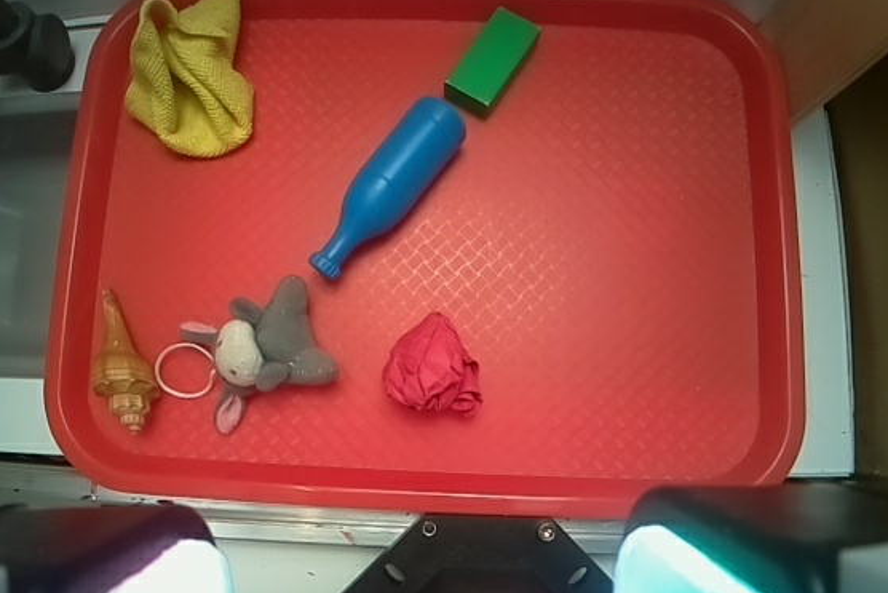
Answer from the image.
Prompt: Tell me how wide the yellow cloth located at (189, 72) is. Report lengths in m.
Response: 0.059 metres

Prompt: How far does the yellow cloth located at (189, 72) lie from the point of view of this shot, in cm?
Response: 28.3 centimetres

